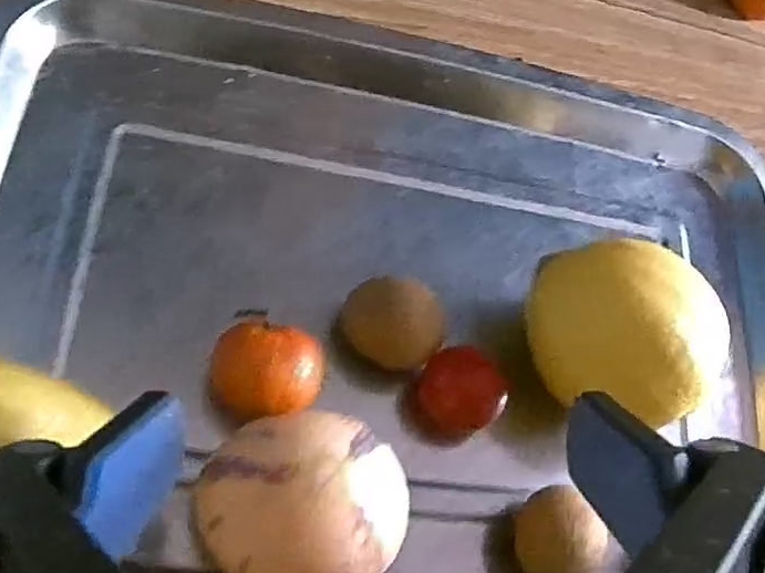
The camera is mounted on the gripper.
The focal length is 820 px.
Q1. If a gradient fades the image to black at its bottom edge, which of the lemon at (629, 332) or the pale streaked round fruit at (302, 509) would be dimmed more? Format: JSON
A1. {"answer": "the pale streaked round fruit"}

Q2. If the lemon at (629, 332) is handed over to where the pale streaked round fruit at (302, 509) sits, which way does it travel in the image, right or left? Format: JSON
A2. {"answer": "left"}

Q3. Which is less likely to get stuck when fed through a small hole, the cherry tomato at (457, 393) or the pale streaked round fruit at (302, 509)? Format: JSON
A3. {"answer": "the cherry tomato"}

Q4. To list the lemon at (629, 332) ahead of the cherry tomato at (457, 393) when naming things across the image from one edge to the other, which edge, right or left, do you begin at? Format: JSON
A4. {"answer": "right"}

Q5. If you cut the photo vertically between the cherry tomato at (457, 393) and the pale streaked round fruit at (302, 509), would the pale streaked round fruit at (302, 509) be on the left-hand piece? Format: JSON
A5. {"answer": "yes"}

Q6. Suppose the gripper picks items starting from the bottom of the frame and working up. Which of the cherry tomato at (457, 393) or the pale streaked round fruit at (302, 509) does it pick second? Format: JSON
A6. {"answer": "the cherry tomato"}

